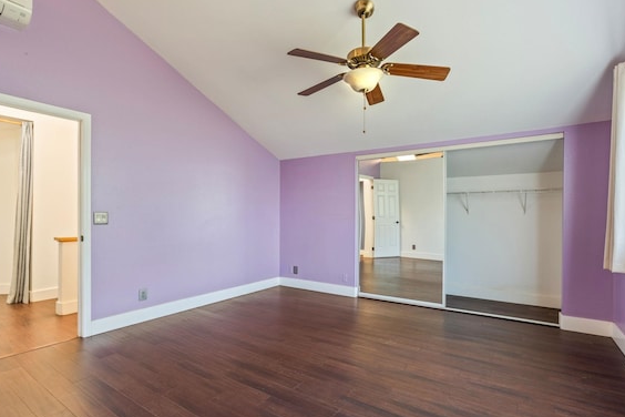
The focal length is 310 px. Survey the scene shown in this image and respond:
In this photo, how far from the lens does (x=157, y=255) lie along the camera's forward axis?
3772 mm

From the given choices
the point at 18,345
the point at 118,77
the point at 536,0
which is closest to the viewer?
the point at 536,0

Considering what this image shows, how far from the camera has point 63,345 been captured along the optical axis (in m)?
2.94

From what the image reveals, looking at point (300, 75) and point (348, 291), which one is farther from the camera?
point (348, 291)

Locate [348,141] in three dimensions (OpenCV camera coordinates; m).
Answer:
(0.52, -0.96, 4.52)

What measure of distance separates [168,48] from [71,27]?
0.87 meters

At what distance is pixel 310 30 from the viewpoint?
9.45ft

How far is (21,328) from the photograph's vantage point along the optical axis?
3.33 meters

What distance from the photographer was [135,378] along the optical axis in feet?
7.70

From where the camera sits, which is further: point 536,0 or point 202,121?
point 202,121

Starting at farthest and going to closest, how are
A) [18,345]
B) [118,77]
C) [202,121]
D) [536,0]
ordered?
[202,121], [118,77], [18,345], [536,0]

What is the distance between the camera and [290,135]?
15.5 ft

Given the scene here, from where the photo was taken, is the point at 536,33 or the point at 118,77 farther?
the point at 118,77

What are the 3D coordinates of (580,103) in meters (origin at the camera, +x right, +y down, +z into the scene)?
(2.59, -1.01, 3.00)

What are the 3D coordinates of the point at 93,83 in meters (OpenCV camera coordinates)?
(-2.19, -1.25, 3.25)

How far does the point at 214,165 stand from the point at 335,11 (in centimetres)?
258

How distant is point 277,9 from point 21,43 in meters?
2.21

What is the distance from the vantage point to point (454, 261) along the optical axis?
15.2 ft

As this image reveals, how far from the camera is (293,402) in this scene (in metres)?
2.04

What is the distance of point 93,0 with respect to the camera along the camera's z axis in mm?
3251

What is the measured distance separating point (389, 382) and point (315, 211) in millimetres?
3159

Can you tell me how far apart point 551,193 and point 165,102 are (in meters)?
4.96

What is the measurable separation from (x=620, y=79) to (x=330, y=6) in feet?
7.76
